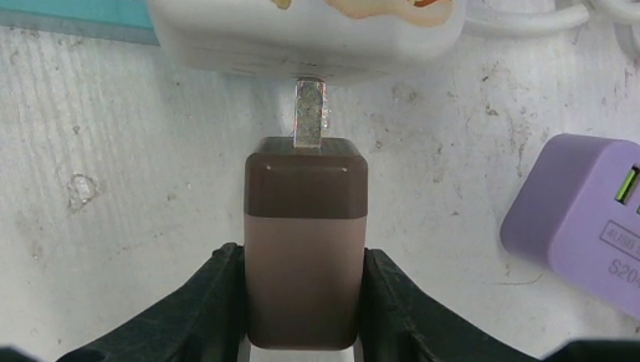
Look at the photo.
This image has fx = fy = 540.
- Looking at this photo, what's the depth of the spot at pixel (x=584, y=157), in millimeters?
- 175 millimeters
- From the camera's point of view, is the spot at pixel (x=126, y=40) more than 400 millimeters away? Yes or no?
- No
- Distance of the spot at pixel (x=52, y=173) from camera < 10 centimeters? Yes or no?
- No
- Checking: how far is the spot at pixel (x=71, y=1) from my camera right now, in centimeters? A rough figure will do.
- 14 centimeters
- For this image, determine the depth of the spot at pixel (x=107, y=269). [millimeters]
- 177 millimeters
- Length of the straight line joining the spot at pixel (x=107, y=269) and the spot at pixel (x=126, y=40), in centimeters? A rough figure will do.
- 7 centimeters
